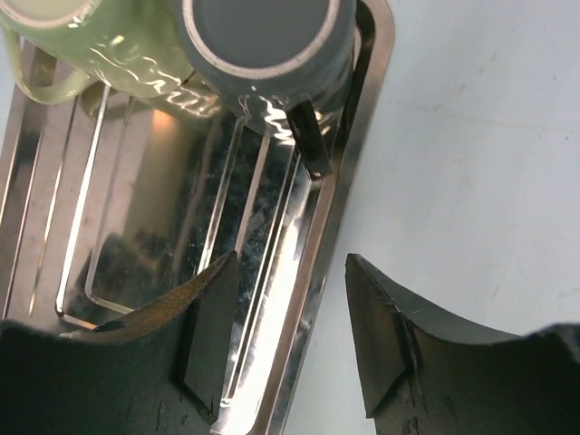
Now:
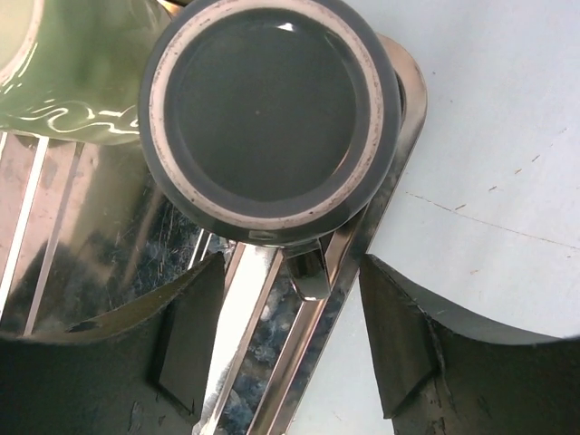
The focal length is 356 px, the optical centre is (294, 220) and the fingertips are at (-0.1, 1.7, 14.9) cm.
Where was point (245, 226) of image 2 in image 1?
[252, 77]
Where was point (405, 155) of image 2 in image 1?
[381, 77]
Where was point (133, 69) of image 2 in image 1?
[168, 14]
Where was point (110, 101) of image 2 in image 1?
[154, 36]
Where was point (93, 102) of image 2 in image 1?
[142, 37]
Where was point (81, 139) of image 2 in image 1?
[132, 82]
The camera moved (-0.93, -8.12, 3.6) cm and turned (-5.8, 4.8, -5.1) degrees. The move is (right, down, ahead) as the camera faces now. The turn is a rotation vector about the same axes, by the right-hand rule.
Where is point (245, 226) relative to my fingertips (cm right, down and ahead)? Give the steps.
In image 1: (252, 77)
Lens distortion: small
Corrected for the turn = (252, 77) rotated by (5.8, -4.8, 5.1) degrees = (234, 26)
Shift in y = 26 - 226 = -200 px
Pixels from centre = 26 - 220 = -194 px
Depth = (focal length * move down - pixels from centre * move ahead) / shift = (356 * (-8.12) - (-194) * 3.6) / (-200) = (-2890.72 - (-698.4)) / (-200) = -2192.32 / (-200) = 11.0 cm
Right of the camera = (x - centre x) * depth / focal length = (245 - 294) * 11.0 / 356 = -1.5 cm
Down from the camera = (y - centre y) * depth / focal length = (226 - 220) * 11.0 / 356 = 0.2 cm
From the fingertips = (right, down, depth) - fingertips = (-1.5, 0.2, 11.0) - (-0.1, 1.7, 14.9) = (-1.4, -1.5, -3.9) cm
Is that point where the fingertips would close? no
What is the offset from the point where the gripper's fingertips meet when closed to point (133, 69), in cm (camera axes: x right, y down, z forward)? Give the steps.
In image 1: (168, 14)
Lens distortion: small
Corrected for the turn = (168, 14) rotated by (5.8, -4.8, 5.1) degrees = (146, -59)
Shift in y = -59 - 69 = -128 px
Pixels from centre = -59 - 220 = -279 px
Depth = (focal length * move down - pixels from centre * move ahead) / shift = (356 * (-8.12) - (-279) * 3.6) / (-128) = (-2890.72 - (-1004.4)) / (-128) = -1886.32 / (-128) = 14.7 cm
Right of the camera ≈ -6.8 cm
Down from the camera ≈ -6.4 cm
From the fingertips = (right, down, depth) - fingertips = (-6.8, -6.4, 14.7) - (-0.1, 1.7, 14.9) = (-6.7, -8.1, -0.2) cm
Is that point where the fingertips would close? no
